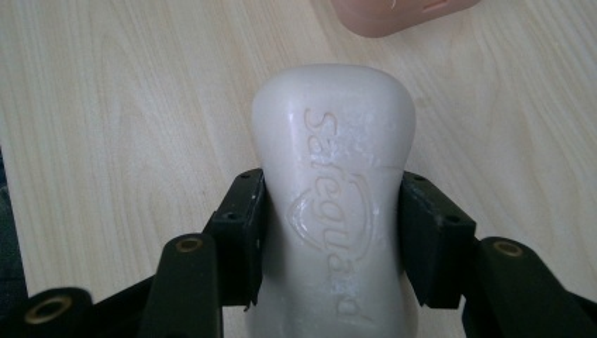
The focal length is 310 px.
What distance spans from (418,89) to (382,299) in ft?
0.405

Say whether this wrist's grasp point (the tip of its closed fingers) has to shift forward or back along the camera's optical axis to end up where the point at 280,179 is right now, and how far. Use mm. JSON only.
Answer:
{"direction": "back", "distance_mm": 37}

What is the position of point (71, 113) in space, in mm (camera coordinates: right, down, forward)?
(-122, -30, 163)

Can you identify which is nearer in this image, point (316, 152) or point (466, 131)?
point (316, 152)

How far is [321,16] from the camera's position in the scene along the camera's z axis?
168 millimetres

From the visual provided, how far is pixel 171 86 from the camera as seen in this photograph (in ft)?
0.538

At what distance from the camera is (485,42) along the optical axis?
6.39 inches

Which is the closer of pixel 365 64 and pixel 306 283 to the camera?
pixel 306 283

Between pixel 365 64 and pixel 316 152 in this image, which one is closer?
pixel 316 152

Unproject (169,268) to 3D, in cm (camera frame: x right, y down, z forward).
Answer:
(-2.4, 1.8, 5.6)

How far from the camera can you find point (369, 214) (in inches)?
2.77

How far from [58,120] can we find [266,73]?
0.114 metres

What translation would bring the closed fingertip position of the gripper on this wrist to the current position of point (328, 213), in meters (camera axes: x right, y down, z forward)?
(-0.002, 0.004, -0.043)

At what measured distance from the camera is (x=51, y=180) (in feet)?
0.514

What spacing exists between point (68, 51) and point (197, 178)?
0.352ft

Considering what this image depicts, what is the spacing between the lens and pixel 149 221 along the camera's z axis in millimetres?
151

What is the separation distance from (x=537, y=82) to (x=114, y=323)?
20.2 cm

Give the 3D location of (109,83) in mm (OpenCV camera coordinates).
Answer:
(-103, -46, 166)

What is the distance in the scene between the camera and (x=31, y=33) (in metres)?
0.174

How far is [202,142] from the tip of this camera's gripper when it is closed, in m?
0.076

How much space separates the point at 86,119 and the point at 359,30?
153 millimetres

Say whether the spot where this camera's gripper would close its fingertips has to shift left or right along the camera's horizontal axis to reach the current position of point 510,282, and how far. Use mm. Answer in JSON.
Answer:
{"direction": "right", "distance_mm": 28}

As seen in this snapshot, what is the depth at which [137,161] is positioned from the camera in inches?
6.17

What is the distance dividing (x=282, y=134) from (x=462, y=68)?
13.1 centimetres

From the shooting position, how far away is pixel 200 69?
16.5 centimetres
